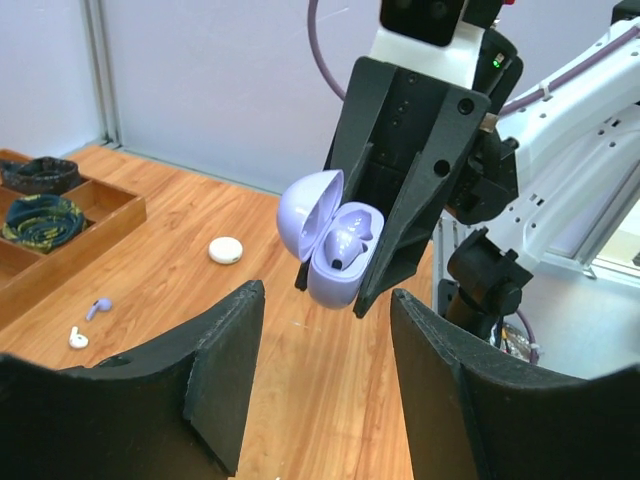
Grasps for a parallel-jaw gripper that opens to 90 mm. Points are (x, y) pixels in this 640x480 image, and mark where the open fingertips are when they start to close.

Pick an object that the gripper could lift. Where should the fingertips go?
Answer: [[201, 254], [248, 255]]

